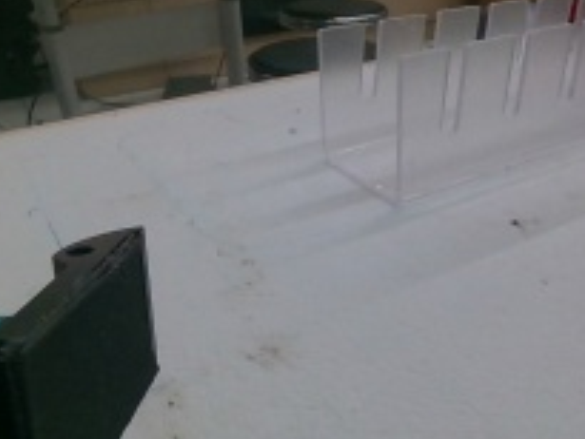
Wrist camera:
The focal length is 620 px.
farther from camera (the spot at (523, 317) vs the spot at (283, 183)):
spot at (283, 183)
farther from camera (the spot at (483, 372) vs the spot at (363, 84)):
spot at (363, 84)
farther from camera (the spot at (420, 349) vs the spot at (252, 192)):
spot at (252, 192)
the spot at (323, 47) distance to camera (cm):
30.5
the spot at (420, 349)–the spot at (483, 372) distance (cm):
2.1
